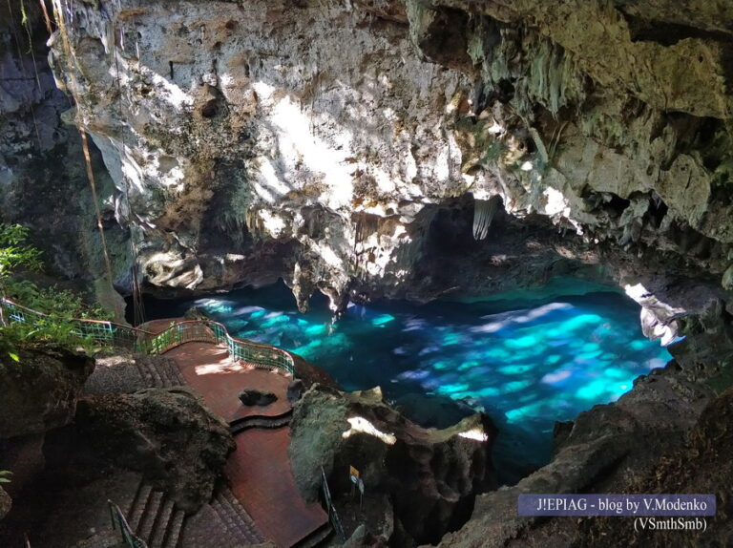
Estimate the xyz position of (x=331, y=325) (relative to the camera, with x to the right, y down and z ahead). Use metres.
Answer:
(-1.43, 2.10, 20.81)

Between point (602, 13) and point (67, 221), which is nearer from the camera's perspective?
point (602, 13)

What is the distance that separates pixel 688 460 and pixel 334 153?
1090 cm

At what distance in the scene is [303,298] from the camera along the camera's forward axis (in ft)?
65.3

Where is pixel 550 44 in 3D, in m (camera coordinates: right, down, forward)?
(2.65, -3.31, 7.30)

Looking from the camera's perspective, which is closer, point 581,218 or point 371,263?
point 581,218

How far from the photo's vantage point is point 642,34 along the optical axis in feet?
17.4

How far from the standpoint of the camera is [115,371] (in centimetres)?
1164

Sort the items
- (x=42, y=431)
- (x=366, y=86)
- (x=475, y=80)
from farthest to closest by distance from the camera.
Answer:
(x=366, y=86), (x=475, y=80), (x=42, y=431)

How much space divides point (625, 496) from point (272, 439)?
23.7ft

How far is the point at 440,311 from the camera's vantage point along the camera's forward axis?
67.7 feet

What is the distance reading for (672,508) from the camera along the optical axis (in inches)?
238

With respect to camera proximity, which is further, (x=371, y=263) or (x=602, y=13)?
(x=371, y=263)

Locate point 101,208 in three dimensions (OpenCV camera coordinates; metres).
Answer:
(-10.47, -2.58, 20.05)

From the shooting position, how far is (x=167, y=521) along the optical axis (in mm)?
8703

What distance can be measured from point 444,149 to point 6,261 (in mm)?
11055

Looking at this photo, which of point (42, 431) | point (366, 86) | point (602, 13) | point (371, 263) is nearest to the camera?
point (602, 13)

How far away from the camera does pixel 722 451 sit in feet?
20.2

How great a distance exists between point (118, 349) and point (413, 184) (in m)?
9.00

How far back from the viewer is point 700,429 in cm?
659

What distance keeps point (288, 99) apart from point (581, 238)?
30.5ft

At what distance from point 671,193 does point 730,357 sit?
515 cm

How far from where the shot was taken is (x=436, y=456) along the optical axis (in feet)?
37.1
